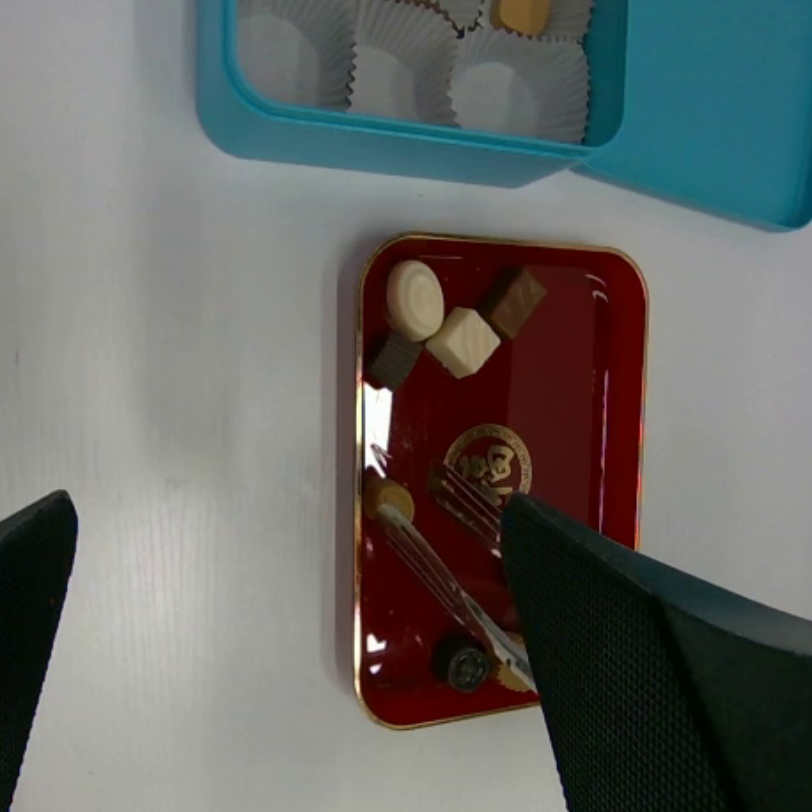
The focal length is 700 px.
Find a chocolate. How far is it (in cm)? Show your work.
Location: (516, 295)
Edge pixels: (493, 329), (531, 273)
Span in pixels = sqrt((531 - 493)**2 + (329 - 273)**2) = 68 px
Physical span ~ 3.4 cm
Depth = focal length * physical span / span in pixels = 700 * 3.4 / 68 = 35.0 cm
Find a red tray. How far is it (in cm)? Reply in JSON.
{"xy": [552, 410], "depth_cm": 37.2}
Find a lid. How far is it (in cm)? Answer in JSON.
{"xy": [733, 78], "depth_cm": 39.7}
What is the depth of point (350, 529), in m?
0.34
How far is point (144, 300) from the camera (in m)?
0.30
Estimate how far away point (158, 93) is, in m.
0.30
